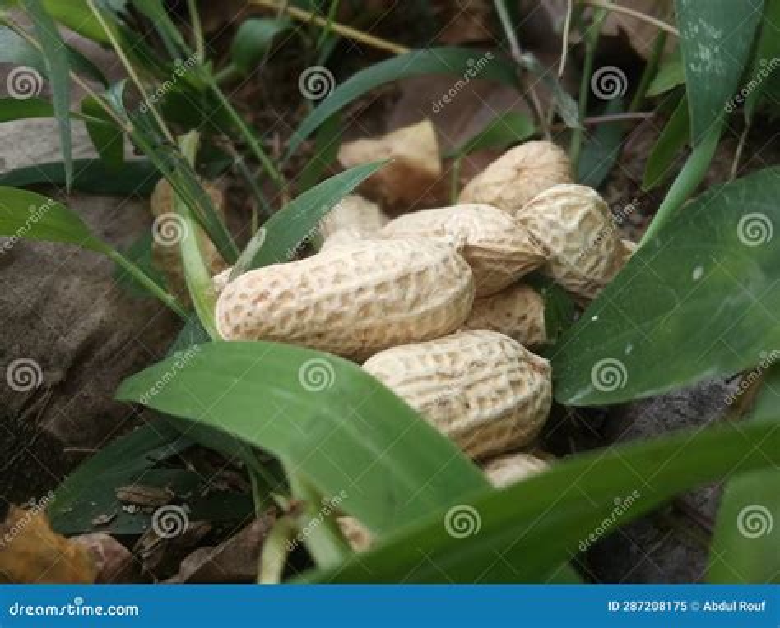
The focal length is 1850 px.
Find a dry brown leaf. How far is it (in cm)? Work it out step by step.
Position in the image: (402, 168)
Endpoints: (339, 152), (441, 178)
Size in pixels = sqrt((441 - 339)^2 + (178 - 152)^2) = 105 px
True size: about 2.0 cm
Distance from the camera = focal length * true size / size in pixels = 1850 * 2.0 / 105 = 35.2 cm
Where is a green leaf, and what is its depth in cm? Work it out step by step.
Position in the image: (318, 424)
Endpoints: (147, 369), (482, 487)
Size in pixels = sqrt((482 - 147)^2 + (487 - 369)^2) = 355 px
True size: about 4.7 cm
Distance from the camera = focal length * true size / size in pixels = 1850 * 4.7 / 355 = 24.5 cm
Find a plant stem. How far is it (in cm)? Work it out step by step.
Position in the image: (586, 84)
Endpoints: (575, 171), (599, 10)
Size in pixels = sqrt((599 - 575)^2 + (171 - 10)^2) = 163 px
True size: about 3.0 cm
Distance from the camera = focal length * true size / size in pixels = 1850 * 3.0 / 163 = 34.0 cm
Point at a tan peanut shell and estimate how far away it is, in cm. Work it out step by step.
Position in the image: (351, 298)
Endpoints: (216, 311), (473, 285)
Size in pixels = sqrt((473 - 216)^2 + (311 - 285)^2) = 258 px
True size: about 3.8 cm
Distance from the camera = focal length * true size / size in pixels = 1850 * 3.8 / 258 = 27.2 cm
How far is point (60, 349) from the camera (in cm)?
31.3
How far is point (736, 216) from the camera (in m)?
0.27
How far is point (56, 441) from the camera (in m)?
0.31
